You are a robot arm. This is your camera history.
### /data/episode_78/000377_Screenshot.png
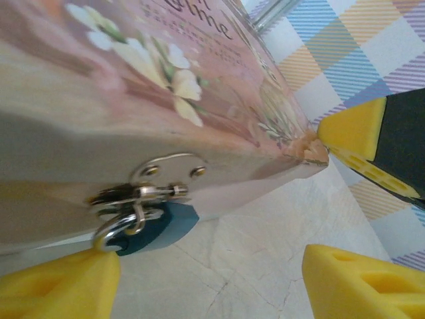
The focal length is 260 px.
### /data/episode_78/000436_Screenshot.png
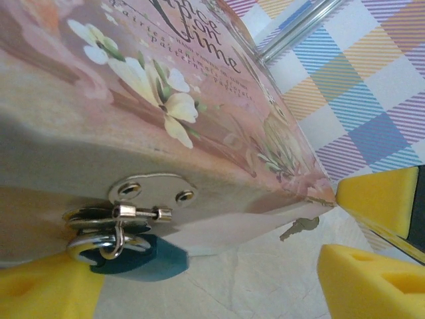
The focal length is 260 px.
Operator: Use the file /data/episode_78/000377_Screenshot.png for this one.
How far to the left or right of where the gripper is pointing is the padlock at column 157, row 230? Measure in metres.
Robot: left 0.017 m
